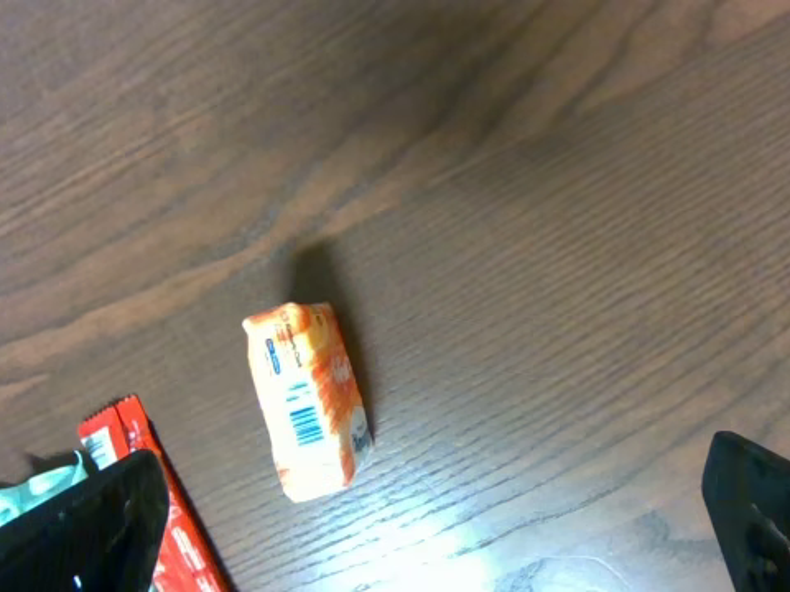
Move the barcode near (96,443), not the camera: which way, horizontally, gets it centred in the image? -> right
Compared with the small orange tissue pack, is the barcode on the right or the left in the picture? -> left
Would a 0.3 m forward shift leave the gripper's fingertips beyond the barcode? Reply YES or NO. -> YES.
